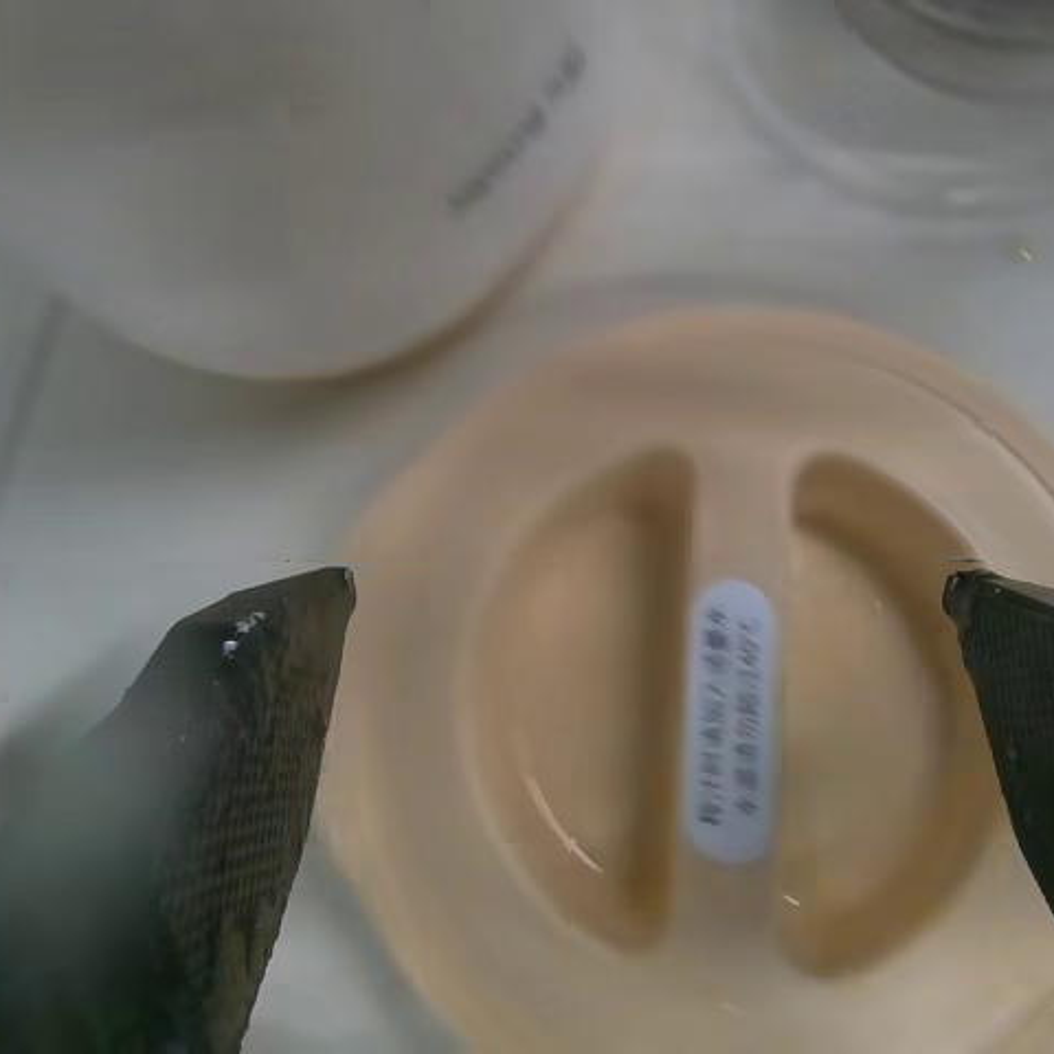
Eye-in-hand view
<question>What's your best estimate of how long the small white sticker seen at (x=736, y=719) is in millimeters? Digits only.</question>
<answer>40</answer>
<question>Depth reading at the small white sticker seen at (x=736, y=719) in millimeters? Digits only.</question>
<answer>123</answer>
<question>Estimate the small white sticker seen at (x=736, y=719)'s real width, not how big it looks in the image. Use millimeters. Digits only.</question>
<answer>12</answer>
